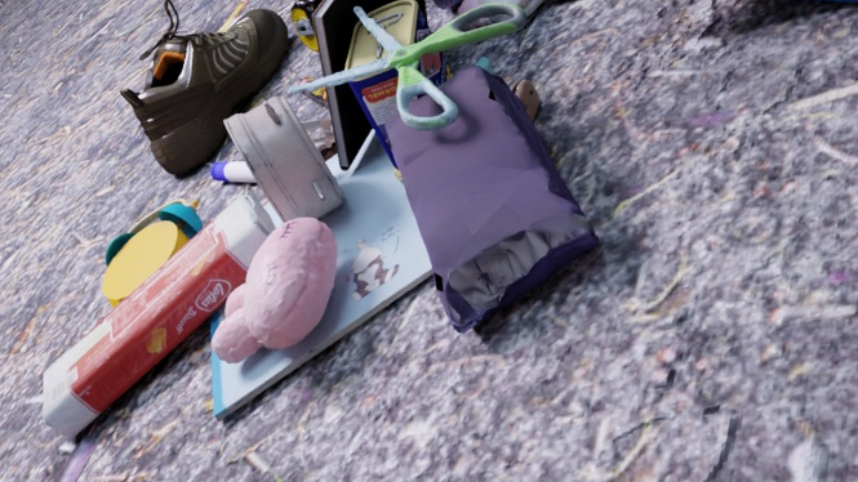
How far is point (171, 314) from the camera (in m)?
0.89
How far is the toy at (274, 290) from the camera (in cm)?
79.4
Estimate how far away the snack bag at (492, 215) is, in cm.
73.3
